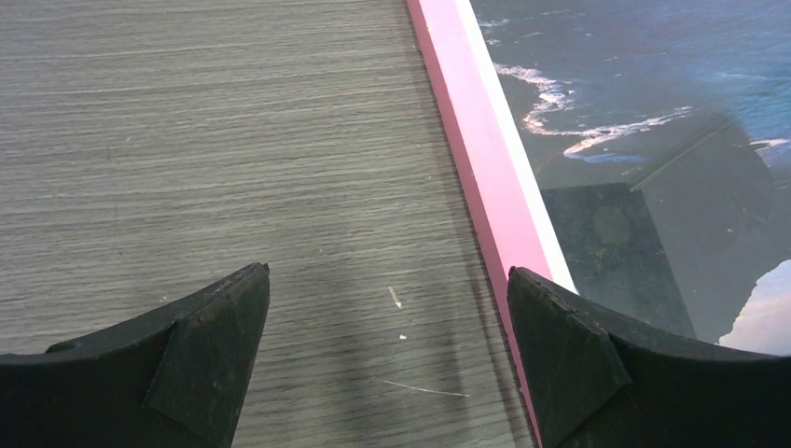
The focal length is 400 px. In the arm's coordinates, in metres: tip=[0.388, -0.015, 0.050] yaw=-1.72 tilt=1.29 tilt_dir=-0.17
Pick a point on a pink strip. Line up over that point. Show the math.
Pink strip: at (506, 232)
Spot straight below the gripper: (385, 297)
Offset right in the picture ≈ 0.054 m
Offset up in the picture ≈ 0.026 m
Picture right, in the arm's axes = (cos(yaw), sin(yaw)) = (cos(-1.72), sin(-1.72)) = (-0.149, -0.989)
Picture up, in the arm's axes = (-sin(yaw), cos(yaw)) = (0.989, -0.149)
Move = offset right * picture right + offset up * picture up = 0.054 * (-0.149, -0.989) + 0.026 * (0.989, -0.149) = (0.018, -0.057) m
Goal = tip + move = (0.388, -0.015) + (0.018, -0.057) = (0.406, -0.072) m
Length of the move = sqrt(0.018^2 + (-0.057)^2) = 0.060 m
Lined up before the move (within 0.02 m)? 0.060 >= 0.02, so no
